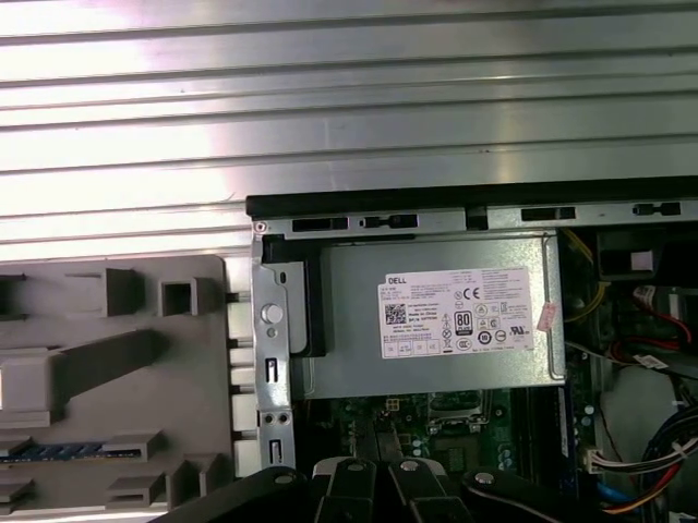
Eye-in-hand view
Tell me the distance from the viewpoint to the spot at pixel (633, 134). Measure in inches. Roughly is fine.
Around 15 in.
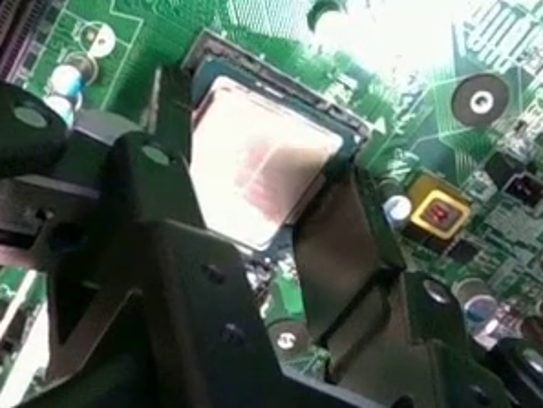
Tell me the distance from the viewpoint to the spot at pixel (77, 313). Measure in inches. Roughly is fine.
Around 4 in.
